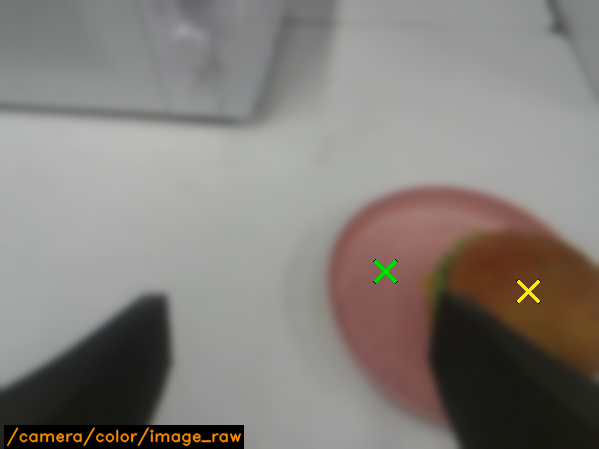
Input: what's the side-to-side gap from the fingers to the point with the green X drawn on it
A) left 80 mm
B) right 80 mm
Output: B) right 80 mm
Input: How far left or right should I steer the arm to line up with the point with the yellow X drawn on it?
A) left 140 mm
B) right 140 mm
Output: B) right 140 mm
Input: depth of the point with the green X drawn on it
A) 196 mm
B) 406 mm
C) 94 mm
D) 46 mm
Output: B) 406 mm
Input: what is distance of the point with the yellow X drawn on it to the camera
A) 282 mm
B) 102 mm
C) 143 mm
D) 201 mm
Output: A) 282 mm
